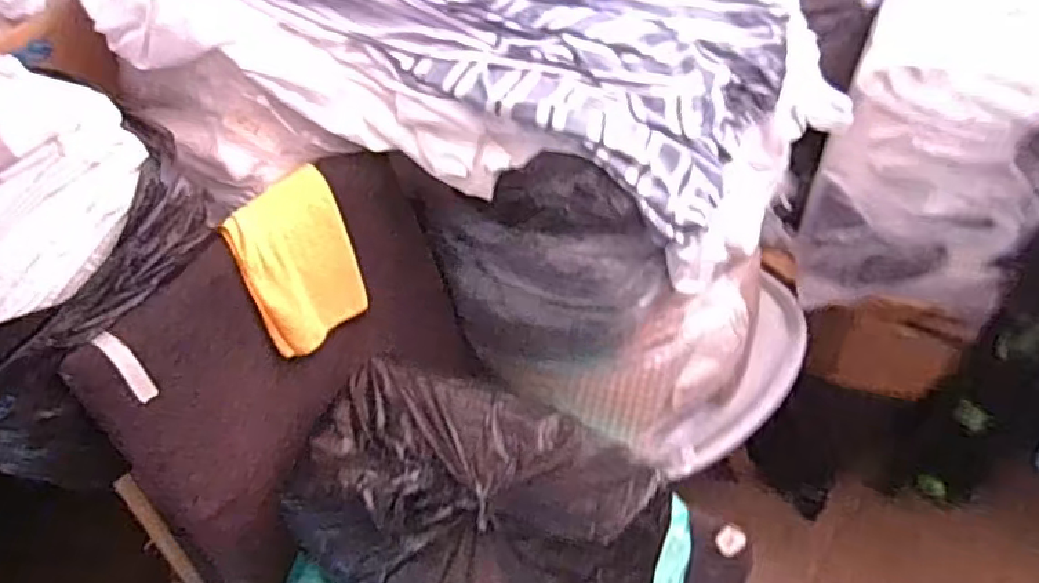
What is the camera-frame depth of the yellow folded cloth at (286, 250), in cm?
85.3
